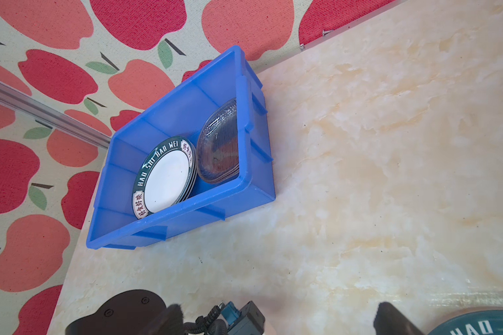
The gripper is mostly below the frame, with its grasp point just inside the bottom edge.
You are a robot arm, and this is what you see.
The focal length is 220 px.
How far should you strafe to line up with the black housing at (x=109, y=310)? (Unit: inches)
5.5 inches to the left, approximately.

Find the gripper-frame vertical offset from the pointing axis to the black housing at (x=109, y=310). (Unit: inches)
Shift 3.2 inches down.

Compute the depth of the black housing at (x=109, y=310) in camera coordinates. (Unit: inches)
About 7.3 inches from the camera.

